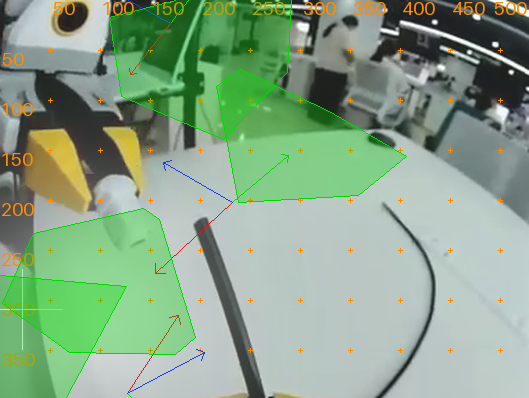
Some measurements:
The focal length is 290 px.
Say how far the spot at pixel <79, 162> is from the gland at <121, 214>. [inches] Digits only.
1.3

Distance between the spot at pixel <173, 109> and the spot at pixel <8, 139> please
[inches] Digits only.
75.5

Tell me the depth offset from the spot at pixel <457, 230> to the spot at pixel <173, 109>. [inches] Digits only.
52.4

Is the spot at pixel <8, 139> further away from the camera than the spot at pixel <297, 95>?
no

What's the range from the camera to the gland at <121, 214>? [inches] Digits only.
4.3

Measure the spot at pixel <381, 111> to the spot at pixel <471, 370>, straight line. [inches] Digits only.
103.7

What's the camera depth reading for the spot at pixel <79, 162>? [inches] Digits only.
4.4

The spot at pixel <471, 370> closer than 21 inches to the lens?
yes

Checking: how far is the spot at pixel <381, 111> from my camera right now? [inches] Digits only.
99.8

